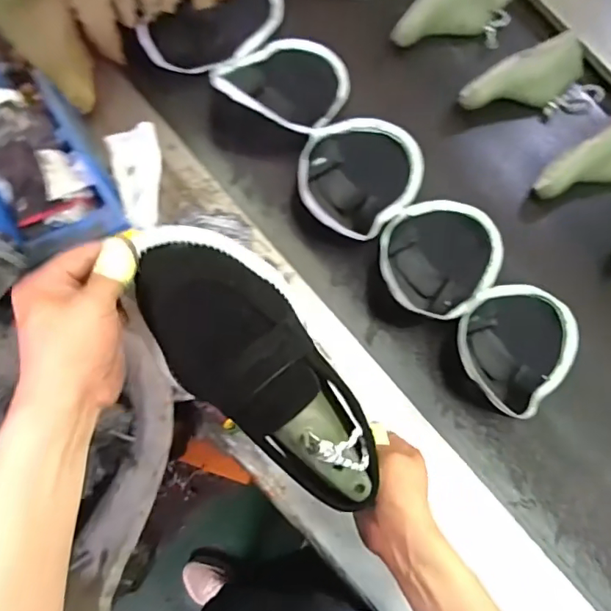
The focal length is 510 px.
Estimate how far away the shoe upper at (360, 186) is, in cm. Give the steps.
Endpoints: (296, 179), (423, 179)
Actual span ~ 19.8 cm
Span in the image = 423 - 296 = 127 px
Depth = focal length * actual span / span in the image = 510 * 19.8 / 127 = 79.5 cm
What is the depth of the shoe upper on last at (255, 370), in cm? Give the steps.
Endpoints: (161, 226), (343, 512)
Actual span ~ 26.0 cm
Span in the image = sqrt((343 - 161)**2 + (512 - 226)**2) = 339 px
Depth = focal length * actual span / span in the image = 510 * 26.0 / 339 = 39.1 cm
